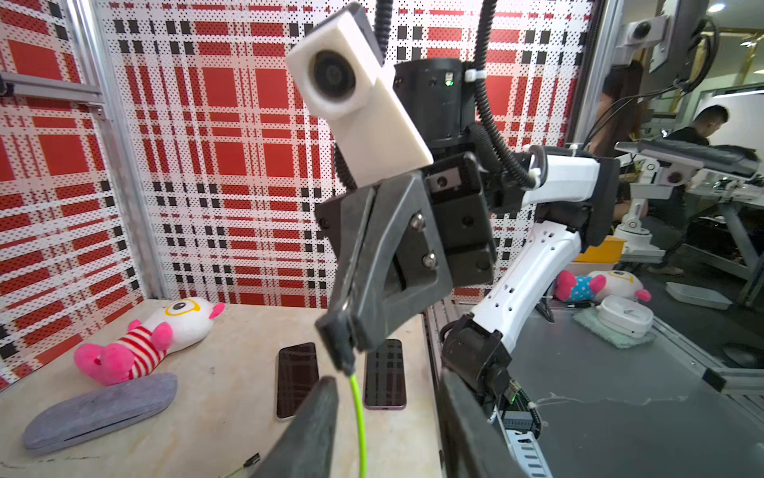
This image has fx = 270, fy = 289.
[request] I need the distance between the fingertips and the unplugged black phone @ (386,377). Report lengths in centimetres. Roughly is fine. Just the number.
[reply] 44
